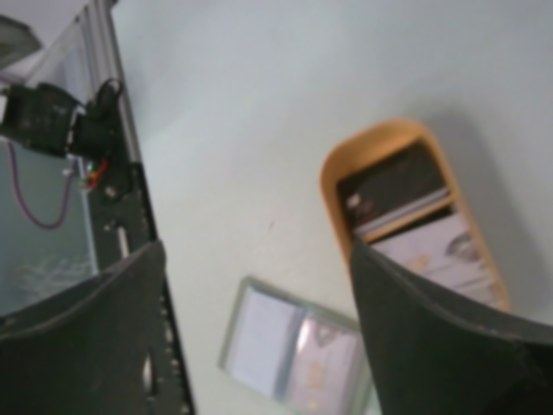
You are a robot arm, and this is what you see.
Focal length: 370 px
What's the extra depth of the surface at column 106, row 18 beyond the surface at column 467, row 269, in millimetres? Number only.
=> 355
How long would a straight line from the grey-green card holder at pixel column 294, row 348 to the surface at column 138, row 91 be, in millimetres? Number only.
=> 444
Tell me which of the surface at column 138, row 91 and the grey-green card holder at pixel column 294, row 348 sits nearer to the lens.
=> grey-green card holder at pixel column 294, row 348
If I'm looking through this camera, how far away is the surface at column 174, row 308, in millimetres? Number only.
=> 463
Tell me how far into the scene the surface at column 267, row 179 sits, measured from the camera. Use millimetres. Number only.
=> 421
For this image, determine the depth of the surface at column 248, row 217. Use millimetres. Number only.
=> 426
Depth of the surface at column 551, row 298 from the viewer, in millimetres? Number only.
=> 278
